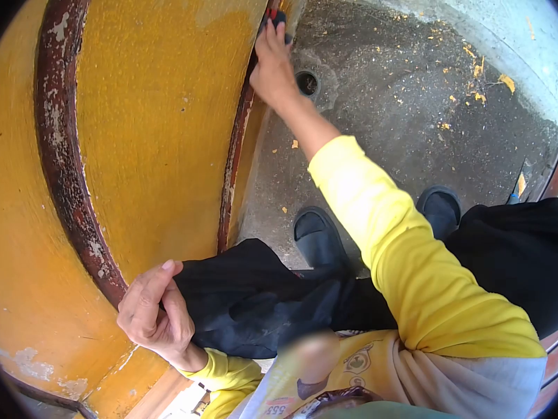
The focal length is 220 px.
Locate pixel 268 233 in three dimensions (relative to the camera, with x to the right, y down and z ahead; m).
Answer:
(-0.031, 0.068, 0.613)

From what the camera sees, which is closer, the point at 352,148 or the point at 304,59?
the point at 352,148

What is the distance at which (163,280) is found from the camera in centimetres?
16.1

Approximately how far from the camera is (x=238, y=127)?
39.0cm

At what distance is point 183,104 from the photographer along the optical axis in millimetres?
225

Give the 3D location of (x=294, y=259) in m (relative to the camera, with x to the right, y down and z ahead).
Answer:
(0.045, 0.146, 0.617)

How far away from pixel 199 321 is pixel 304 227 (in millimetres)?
343

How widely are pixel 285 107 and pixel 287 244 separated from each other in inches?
15.64

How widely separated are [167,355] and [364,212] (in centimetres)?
29.5

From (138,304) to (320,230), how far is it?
16.31 inches

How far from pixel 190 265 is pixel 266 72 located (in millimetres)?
312

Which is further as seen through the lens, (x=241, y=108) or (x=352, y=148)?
(x=241, y=108)

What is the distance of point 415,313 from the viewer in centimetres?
14.9

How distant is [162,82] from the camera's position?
17.7 centimetres

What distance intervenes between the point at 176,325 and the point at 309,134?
28.9cm

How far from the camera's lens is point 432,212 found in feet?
1.166

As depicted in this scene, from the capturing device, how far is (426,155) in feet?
1.135

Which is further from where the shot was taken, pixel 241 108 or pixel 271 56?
pixel 241 108

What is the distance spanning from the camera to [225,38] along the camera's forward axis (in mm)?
210

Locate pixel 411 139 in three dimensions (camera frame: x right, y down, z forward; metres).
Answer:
(0.259, -0.136, 0.346)

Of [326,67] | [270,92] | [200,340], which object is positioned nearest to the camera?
[200,340]

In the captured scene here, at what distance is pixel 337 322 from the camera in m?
0.318

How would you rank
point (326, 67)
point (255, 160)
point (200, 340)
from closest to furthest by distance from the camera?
point (200, 340), point (326, 67), point (255, 160)
